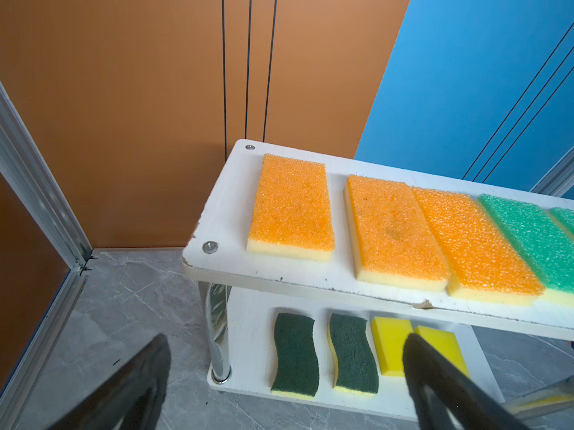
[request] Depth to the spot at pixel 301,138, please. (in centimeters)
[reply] about 48.1cm
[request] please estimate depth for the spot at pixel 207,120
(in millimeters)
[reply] about 433mm
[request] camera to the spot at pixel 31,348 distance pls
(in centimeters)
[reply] about 43.3cm
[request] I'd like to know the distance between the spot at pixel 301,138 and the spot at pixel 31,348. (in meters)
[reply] about 0.610m
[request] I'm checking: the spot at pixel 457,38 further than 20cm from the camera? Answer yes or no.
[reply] yes
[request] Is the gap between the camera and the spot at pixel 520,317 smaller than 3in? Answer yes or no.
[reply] no
